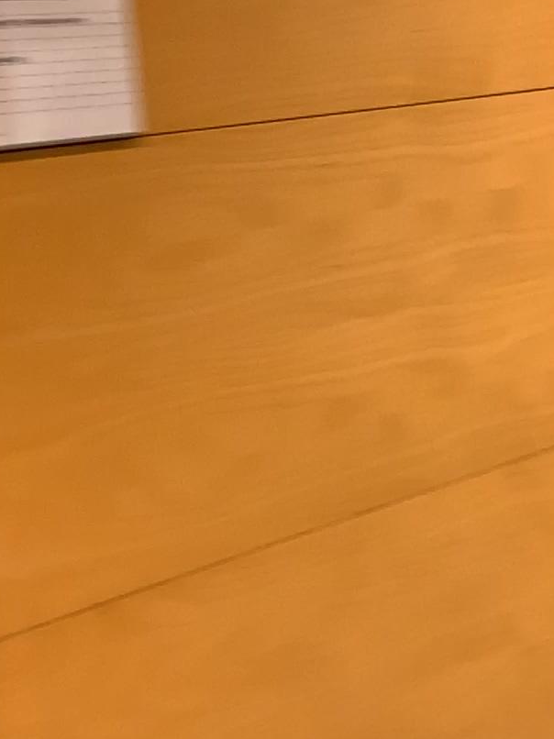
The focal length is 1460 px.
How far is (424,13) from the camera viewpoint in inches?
73.3

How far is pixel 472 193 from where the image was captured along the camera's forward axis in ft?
6.41

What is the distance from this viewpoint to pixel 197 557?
1.72 m

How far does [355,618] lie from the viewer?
6.21ft

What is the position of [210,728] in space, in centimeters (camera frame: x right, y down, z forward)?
(-8, 43, 176)

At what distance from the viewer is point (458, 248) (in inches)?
76.7

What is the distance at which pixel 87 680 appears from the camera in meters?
1.63

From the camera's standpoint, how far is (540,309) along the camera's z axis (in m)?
2.07

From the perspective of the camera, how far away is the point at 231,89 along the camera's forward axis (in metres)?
1.68

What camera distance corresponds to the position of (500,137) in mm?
1978

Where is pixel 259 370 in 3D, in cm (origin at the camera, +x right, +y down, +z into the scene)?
(-2, 0, 175)
